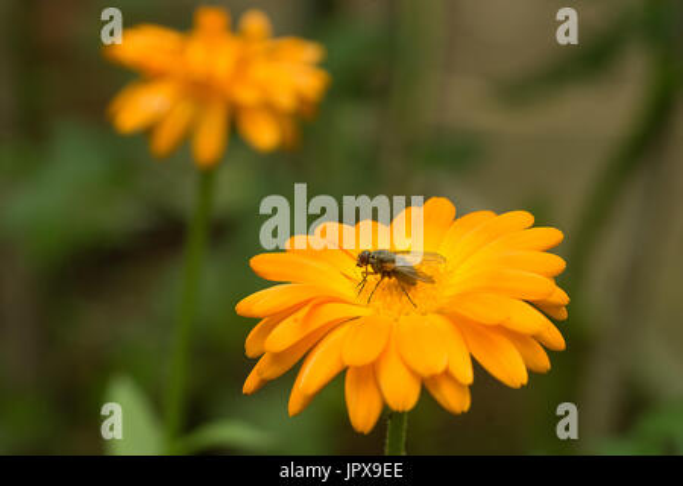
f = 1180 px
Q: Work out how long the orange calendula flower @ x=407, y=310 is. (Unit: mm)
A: about 40 mm
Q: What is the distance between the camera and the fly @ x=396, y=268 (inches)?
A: about 6.7 in
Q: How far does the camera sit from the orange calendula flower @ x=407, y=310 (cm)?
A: about 16.4 cm
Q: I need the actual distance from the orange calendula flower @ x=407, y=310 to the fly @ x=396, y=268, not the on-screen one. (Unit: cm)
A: about 0.8 cm
